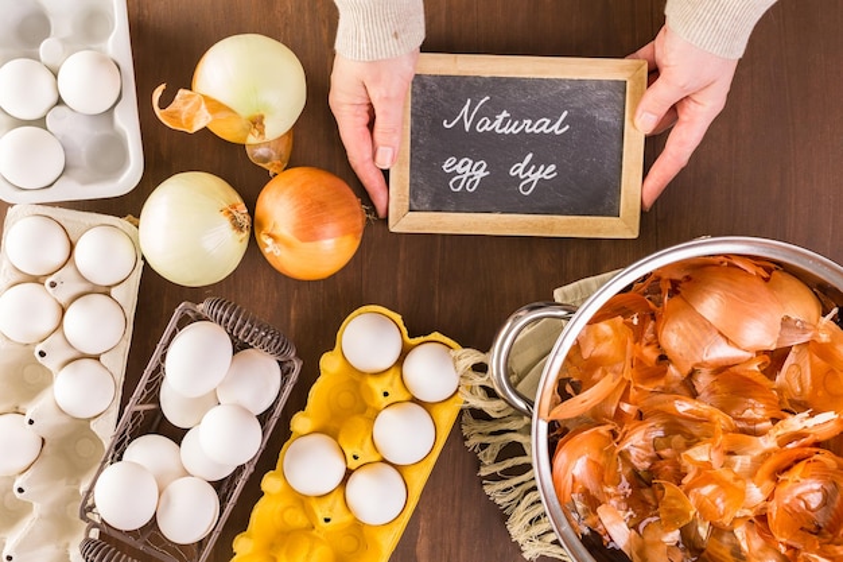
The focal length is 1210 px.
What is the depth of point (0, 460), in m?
0.845
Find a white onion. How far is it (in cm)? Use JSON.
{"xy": [240, 92], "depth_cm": 85.7}
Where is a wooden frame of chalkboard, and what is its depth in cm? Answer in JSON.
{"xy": [521, 147], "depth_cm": 91.2}
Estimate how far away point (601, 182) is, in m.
0.911
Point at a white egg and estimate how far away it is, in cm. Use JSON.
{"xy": [198, 359], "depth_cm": 82.6}
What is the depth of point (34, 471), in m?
0.856
